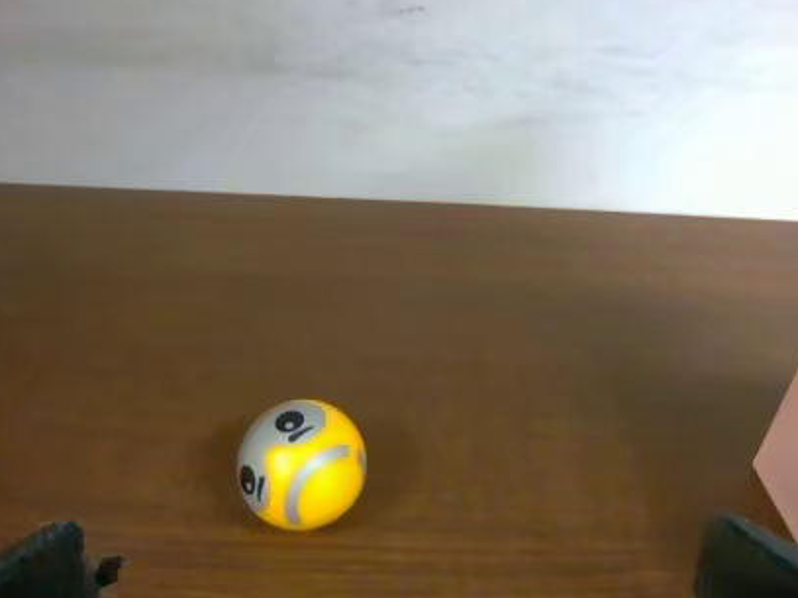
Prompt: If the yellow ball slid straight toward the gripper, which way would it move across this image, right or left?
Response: right

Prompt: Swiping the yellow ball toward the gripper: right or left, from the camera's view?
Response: right

